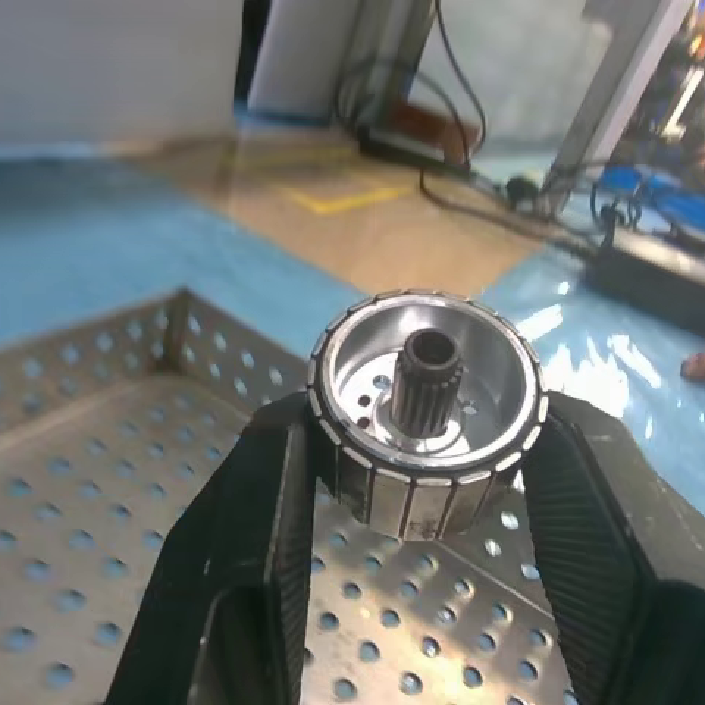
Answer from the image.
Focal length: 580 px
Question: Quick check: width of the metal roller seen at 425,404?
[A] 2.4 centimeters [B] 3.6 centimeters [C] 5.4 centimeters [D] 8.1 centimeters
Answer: B

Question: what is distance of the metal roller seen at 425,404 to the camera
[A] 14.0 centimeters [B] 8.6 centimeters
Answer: B

